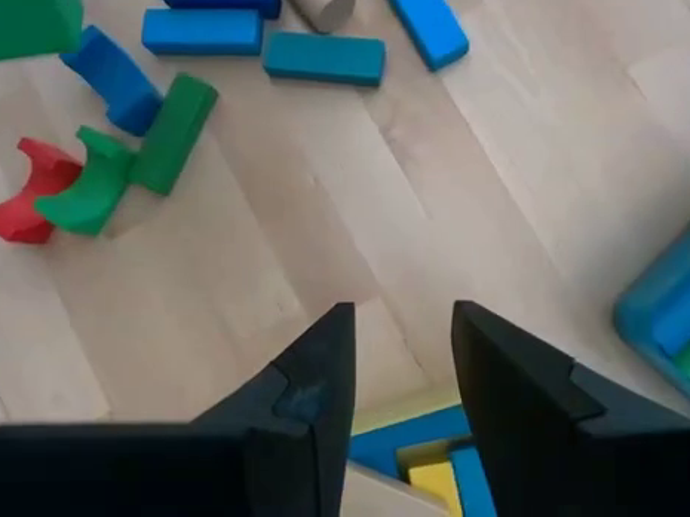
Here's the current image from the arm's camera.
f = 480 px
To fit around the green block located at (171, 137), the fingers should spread 27 millimeters.
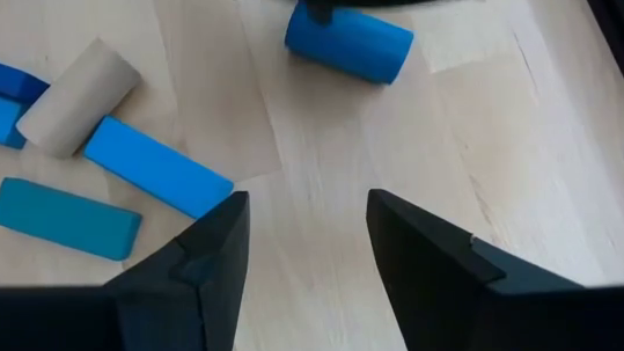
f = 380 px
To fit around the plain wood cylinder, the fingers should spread 28 millimeters.
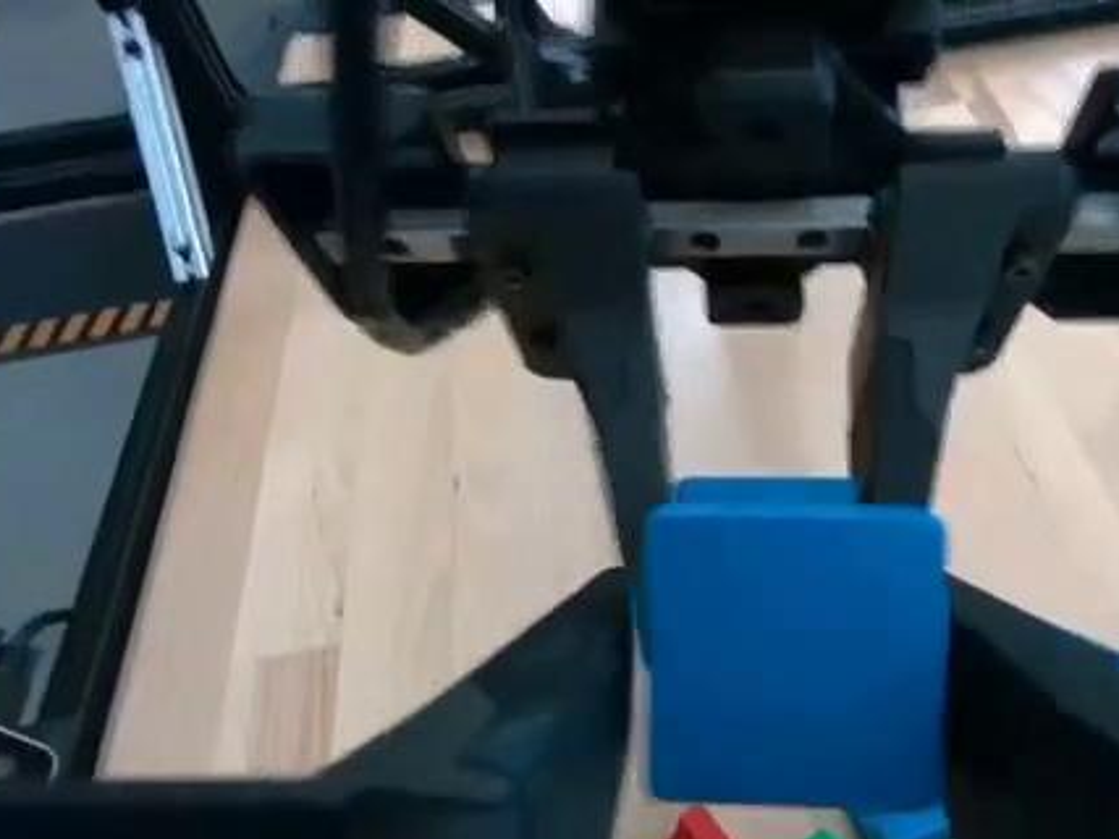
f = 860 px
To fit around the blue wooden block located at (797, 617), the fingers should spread 30 millimeters.
